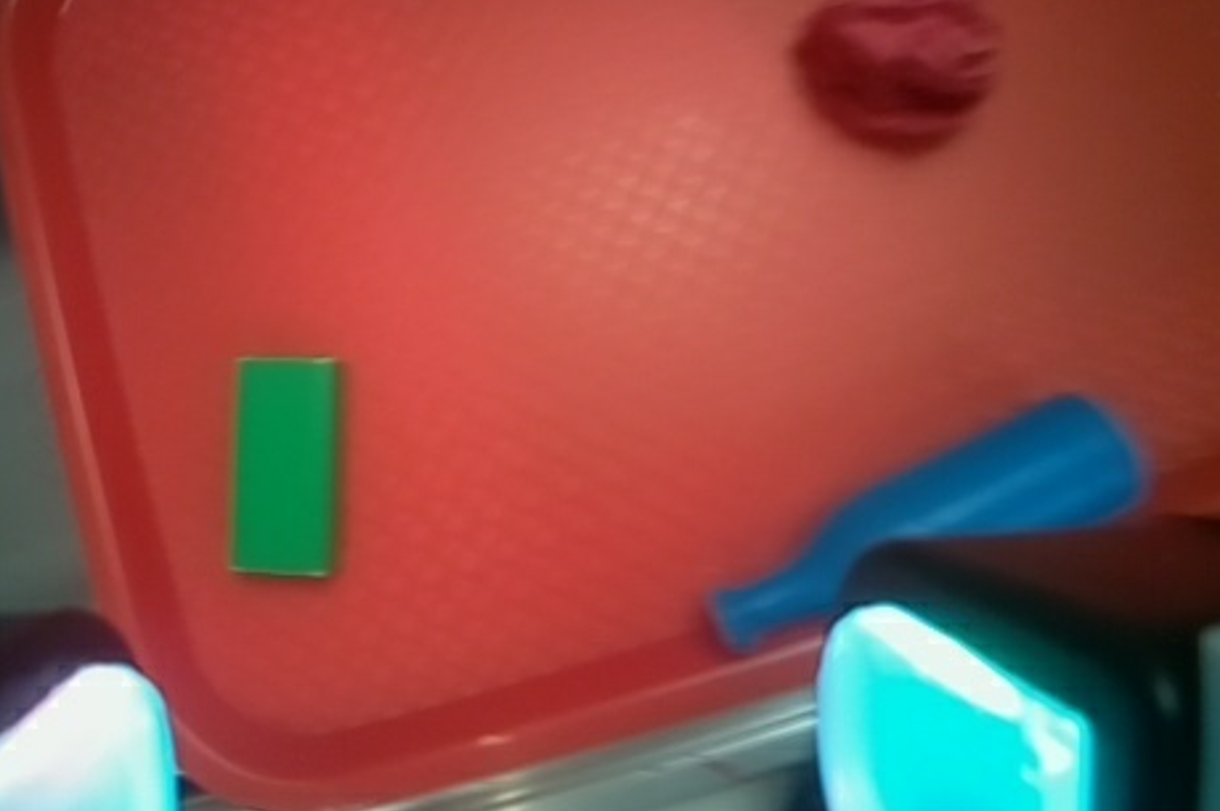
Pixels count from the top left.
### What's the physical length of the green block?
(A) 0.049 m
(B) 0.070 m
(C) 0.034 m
(B) 0.070 m

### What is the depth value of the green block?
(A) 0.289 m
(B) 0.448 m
(A) 0.289 m

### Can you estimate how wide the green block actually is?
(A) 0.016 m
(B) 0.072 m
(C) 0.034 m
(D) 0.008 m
(C) 0.034 m

